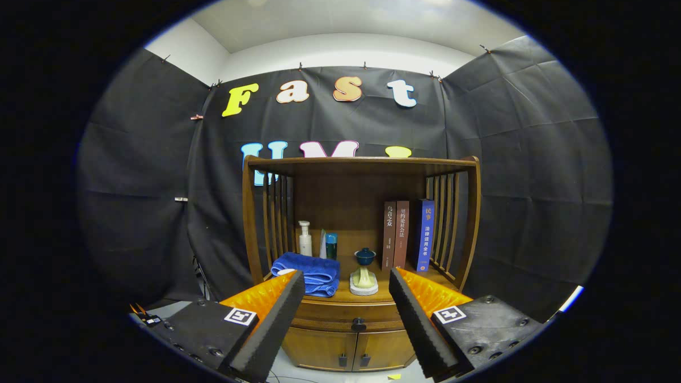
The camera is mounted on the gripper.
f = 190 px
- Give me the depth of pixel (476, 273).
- 73.5 cm
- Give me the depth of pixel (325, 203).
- 71.7 cm
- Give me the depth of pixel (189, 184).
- 98.4 cm
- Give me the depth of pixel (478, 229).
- 79.4 cm
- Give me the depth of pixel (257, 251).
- 40.5 cm
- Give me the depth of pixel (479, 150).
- 83.5 cm
